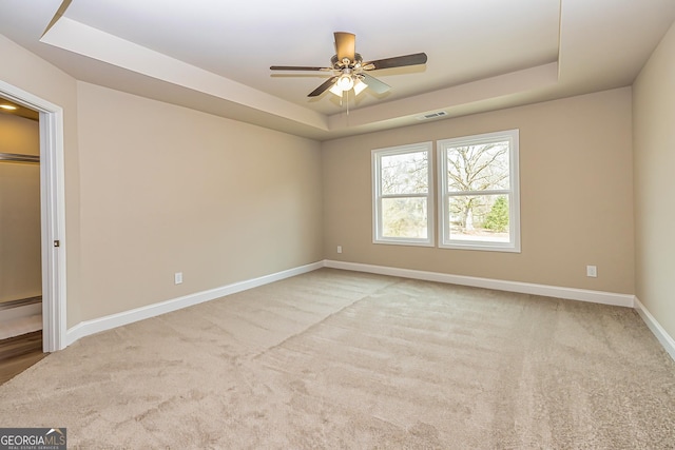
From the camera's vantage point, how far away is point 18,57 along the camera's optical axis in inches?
93.6

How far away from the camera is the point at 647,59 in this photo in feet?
9.37

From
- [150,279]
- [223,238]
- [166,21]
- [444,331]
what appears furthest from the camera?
[223,238]

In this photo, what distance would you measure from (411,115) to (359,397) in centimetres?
371

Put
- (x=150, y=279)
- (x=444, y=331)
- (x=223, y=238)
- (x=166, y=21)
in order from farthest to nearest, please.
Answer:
(x=223, y=238) → (x=150, y=279) → (x=444, y=331) → (x=166, y=21)

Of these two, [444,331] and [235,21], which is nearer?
[235,21]

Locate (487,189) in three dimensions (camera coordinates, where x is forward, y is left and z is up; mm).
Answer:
(4477, -2128, 508)

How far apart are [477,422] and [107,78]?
4.03 meters

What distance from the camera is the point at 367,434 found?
167 cm

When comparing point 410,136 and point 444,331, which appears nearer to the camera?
point 444,331

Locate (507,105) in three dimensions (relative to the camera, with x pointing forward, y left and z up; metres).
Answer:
(4.11, -2.22, 1.55)

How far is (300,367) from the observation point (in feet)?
7.80

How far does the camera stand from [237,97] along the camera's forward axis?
378 cm

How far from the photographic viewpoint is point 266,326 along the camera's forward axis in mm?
3211

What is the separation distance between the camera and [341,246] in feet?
19.6

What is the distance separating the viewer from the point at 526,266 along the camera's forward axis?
166 inches

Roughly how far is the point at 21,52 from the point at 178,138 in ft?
5.02

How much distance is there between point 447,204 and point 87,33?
450 cm

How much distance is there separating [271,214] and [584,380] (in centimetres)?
420

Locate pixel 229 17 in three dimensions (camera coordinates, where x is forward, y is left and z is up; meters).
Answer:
(2.49, 0.85, 1.64)

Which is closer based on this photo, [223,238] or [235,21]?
[235,21]

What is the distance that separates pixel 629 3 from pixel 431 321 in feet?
9.44

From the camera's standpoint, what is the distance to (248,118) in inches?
174
